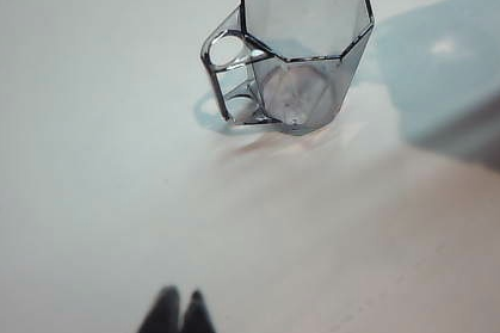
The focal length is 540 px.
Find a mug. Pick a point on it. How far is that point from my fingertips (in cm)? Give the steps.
Where the fingertips would meet: pixel (182, 311), depth ≈ 9.5 cm
Mug: pixel (303, 18), depth ≈ 37.9 cm
Ahead = object depth - fingertip depth = 37.9 - 9.5 = 28.4 cm
Right of the fingertips ≈ 5.7 cm
Down from the fingertips ≈ -9.1 cm
Straight-line distance = sqrt(ahead^2 + right^2 + down^2) = sqrt(28.4^2 + 5.7^2 + (-9.1)^2) = 30.4 cm
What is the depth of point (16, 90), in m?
0.426
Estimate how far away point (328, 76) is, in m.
0.323
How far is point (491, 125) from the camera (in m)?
0.389
